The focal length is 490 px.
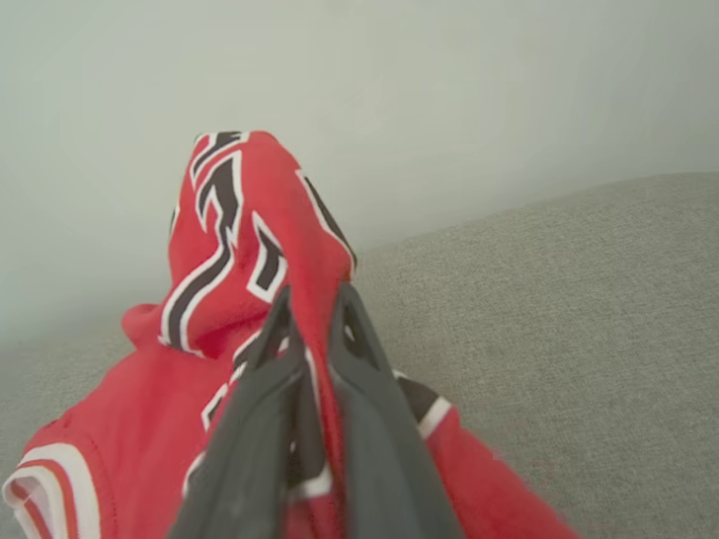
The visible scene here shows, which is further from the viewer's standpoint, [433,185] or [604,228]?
[433,185]

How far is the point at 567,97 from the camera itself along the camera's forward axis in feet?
1.172

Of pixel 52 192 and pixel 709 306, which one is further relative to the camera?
pixel 52 192

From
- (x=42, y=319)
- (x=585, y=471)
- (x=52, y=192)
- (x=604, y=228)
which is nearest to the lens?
(x=585, y=471)

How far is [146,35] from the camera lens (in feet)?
1.028

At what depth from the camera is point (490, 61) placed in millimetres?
338

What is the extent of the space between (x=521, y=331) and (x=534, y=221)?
83mm

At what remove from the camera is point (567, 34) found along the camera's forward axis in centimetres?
32.9

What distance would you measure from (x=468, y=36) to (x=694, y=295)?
21.5 cm

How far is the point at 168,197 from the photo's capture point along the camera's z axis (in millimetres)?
391

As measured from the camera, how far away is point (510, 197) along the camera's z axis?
1.337 ft

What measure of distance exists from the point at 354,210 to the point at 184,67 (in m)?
0.165

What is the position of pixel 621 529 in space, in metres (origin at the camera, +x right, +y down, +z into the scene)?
(0.082, 0.082, 0.151)

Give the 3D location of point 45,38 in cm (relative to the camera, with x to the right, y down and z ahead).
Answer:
(-20.8, -15.3, 31.0)

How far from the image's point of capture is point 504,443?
0.591 ft

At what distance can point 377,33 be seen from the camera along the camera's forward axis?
0.323 meters

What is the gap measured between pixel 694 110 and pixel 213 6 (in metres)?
0.350

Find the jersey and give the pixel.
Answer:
(235,218)
